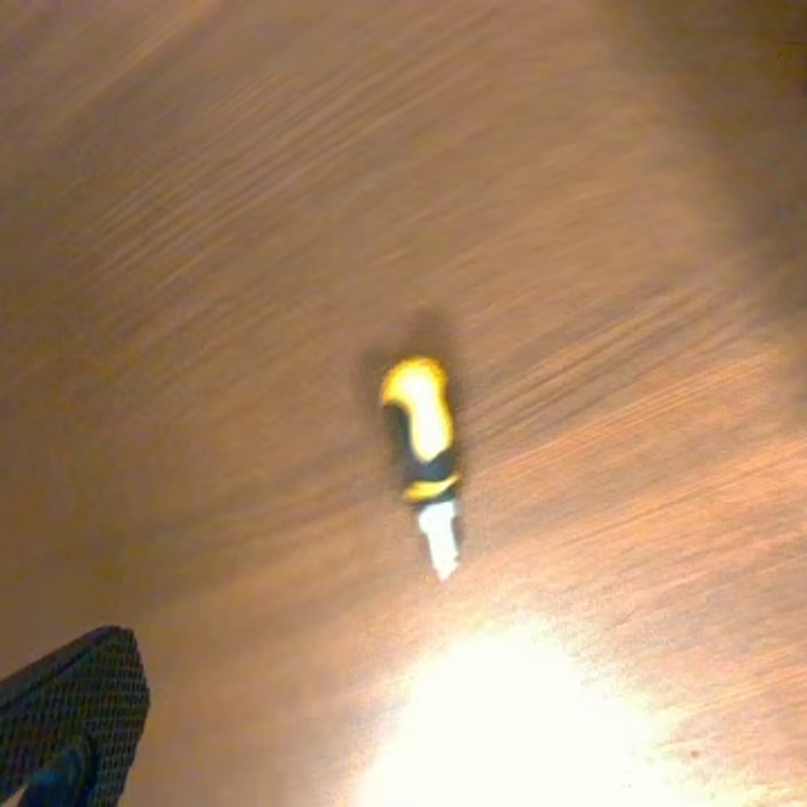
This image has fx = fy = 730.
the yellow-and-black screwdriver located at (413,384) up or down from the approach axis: Down.
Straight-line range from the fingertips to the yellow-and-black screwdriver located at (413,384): 27 centimetres.
